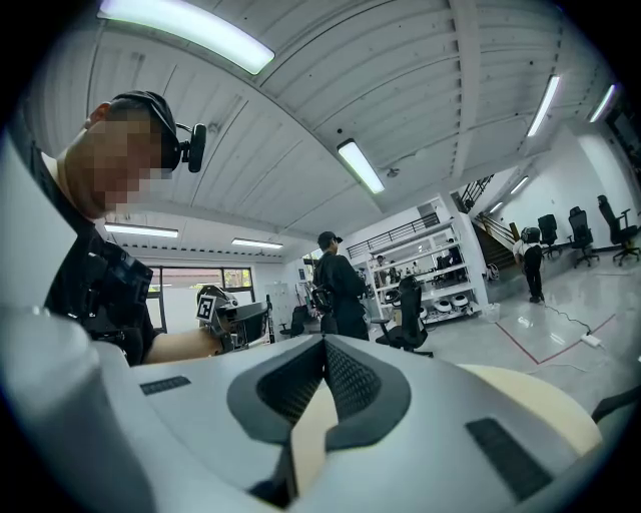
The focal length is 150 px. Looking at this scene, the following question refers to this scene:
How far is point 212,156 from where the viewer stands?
1.291 meters

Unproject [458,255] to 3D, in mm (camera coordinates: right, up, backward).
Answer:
(4672, 111, -4208)

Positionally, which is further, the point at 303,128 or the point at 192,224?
the point at 192,224

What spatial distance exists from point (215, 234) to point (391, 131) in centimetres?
363.2

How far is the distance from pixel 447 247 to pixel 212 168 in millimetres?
3897

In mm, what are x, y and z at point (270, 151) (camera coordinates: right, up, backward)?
(-610, 1258, -1501)

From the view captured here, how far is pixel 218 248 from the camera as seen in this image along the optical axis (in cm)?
353.2

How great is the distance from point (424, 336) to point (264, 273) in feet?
14.901

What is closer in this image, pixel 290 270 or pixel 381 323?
pixel 381 323

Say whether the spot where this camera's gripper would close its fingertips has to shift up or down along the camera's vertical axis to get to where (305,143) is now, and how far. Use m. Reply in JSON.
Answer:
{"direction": "up", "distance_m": 1.406}

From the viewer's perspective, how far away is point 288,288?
514.3cm

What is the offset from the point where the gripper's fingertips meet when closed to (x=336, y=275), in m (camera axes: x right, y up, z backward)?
(0.122, -0.089, -1.228)

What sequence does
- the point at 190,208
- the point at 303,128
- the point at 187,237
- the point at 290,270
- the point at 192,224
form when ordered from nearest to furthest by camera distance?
the point at 303,128, the point at 190,208, the point at 192,224, the point at 187,237, the point at 290,270

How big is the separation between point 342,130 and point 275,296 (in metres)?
4.252

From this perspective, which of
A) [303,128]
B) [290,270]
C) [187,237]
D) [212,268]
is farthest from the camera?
[290,270]

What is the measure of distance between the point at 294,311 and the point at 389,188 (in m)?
4.095

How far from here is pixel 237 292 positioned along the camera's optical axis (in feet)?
13.601

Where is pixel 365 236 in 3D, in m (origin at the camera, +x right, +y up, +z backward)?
(2.152, 1.139, -7.544)

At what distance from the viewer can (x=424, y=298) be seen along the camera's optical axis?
8.325ft

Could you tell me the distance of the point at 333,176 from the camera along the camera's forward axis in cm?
216.7

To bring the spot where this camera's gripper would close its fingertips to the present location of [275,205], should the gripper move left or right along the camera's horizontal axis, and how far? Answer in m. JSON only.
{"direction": "left", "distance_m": 0.835}

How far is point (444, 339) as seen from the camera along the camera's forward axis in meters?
1.851

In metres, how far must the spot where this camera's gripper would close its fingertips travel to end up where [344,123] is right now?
2.004

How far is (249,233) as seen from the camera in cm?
327.0

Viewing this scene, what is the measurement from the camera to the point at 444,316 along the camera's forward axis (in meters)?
2.268

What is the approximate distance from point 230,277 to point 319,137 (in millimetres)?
4273

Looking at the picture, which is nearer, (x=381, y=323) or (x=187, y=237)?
(x=381, y=323)
